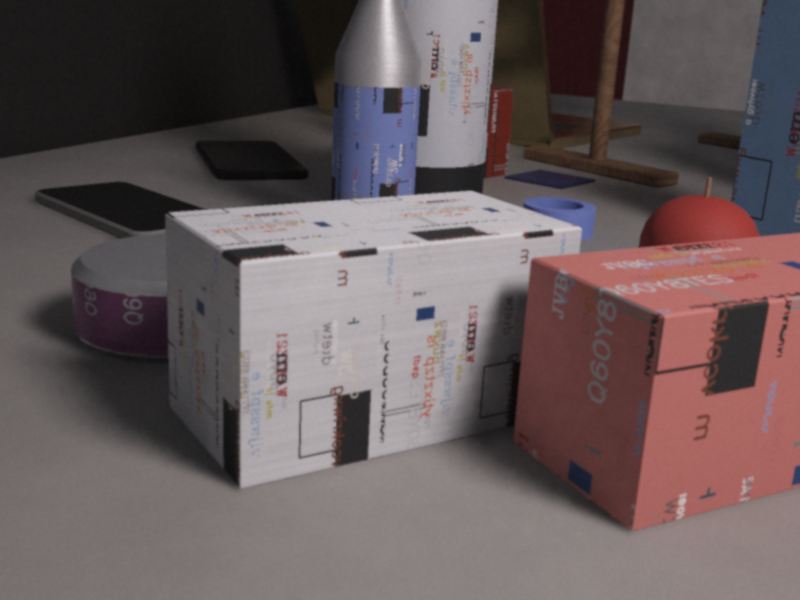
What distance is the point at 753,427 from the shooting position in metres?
0.293

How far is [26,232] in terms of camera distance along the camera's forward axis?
57.5 centimetres

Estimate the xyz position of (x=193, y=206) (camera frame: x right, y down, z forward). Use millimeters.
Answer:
(-136, -62, 628)

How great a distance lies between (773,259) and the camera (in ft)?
1.073

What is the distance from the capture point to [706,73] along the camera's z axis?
83.06 inches

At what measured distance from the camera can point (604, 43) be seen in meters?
0.852

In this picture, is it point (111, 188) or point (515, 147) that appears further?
point (515, 147)

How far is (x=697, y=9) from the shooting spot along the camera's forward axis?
2083 mm

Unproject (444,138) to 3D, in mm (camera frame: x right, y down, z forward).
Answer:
(29, -106, 628)

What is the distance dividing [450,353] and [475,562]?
8.0 cm

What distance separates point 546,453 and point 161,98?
79.5 centimetres

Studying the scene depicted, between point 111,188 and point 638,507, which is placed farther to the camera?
point 111,188

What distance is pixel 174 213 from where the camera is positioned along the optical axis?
32.4cm

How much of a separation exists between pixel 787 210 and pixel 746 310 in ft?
1.159

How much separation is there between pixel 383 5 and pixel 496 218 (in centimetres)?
26.2

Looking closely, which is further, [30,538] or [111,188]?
[111,188]

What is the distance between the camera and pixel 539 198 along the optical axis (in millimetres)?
658
